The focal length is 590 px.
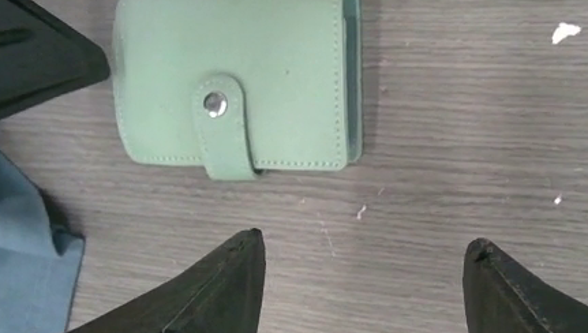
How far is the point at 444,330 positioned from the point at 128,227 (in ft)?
0.503

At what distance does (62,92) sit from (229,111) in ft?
0.198

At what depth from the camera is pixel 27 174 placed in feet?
1.017

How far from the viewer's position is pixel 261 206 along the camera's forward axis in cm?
26.2

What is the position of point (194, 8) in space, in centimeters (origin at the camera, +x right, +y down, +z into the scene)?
(-3.9, -6.4, 25.0)

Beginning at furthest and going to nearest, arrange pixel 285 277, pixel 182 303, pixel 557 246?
pixel 285 277 > pixel 557 246 > pixel 182 303

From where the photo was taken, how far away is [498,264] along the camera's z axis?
0.115 metres

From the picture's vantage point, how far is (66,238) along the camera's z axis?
11.59 inches

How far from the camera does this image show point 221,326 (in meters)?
0.111

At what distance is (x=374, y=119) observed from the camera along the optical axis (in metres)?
0.240

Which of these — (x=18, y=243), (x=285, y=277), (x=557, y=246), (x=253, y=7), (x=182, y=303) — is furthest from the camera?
(x=18, y=243)

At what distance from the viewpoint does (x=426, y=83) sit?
0.231 meters

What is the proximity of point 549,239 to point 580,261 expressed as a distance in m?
0.014

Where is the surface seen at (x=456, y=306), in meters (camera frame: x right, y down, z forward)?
(0.066, 0.057, 0.231)

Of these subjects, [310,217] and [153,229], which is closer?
[310,217]

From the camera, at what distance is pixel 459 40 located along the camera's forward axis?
0.737ft

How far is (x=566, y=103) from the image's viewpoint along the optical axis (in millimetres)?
210

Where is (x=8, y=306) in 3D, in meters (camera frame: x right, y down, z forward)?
(-0.139, 0.070, 0.310)

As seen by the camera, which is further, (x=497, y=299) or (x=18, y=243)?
(x=18, y=243)

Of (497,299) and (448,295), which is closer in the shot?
(497,299)

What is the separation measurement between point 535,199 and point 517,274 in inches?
4.71

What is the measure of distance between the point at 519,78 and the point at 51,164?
0.730 ft

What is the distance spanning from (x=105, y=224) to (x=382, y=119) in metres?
0.144
